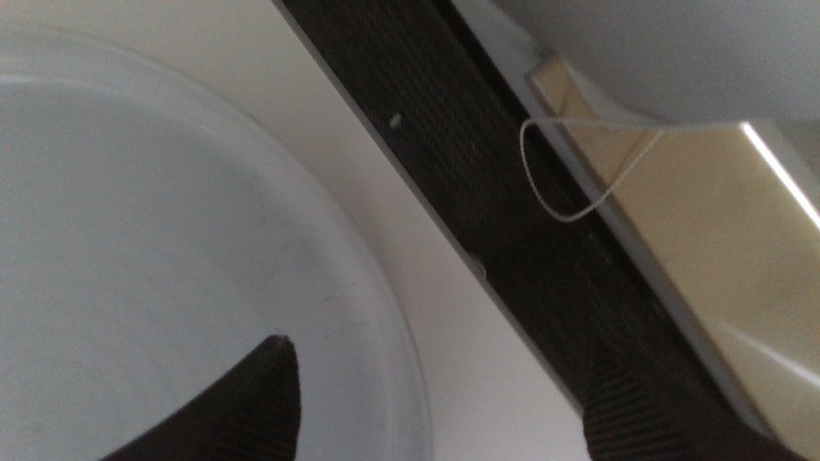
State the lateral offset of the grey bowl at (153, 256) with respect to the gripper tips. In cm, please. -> left by 6.9
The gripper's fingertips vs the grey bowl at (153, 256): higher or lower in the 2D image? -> lower
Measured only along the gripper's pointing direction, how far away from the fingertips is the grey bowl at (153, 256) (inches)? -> 1.2
